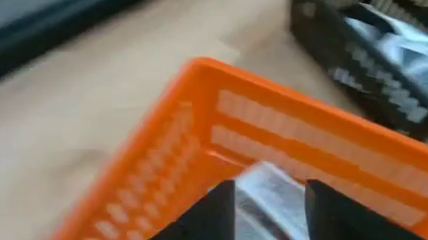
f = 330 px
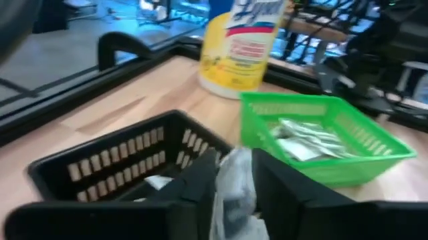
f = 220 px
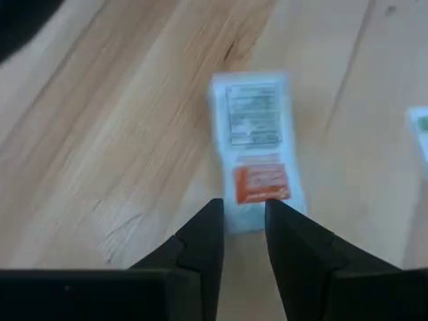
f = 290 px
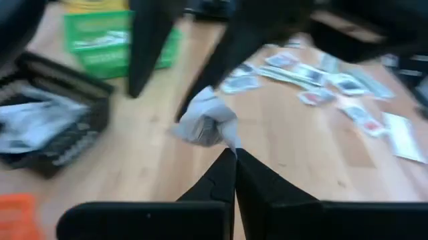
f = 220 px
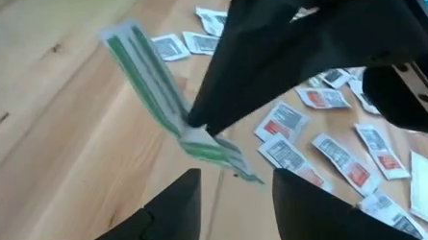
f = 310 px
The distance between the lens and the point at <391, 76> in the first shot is 17.9 centimeters.
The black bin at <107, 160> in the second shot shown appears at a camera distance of 15.9 centimeters.
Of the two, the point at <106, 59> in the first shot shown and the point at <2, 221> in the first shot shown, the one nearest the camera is the point at <2, 221> in the first shot shown.
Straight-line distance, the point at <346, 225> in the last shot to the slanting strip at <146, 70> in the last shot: 7.3 centimeters.
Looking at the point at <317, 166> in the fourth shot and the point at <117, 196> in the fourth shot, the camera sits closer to the point at <117, 196> in the fourth shot.
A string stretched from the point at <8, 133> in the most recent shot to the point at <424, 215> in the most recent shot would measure 31.9 centimeters.
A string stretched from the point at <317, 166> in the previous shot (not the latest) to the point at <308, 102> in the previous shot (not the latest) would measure 11.7 centimeters.
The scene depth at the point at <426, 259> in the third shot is 10.8 centimeters.
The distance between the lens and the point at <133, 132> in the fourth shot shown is 25.9 centimeters.
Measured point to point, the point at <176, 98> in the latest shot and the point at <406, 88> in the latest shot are 10.5 centimeters apart.
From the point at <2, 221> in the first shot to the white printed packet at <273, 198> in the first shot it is 13.1 centimeters.
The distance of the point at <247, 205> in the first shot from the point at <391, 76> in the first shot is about 10.9 centimeters.
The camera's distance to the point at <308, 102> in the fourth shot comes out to 33.4 centimeters.
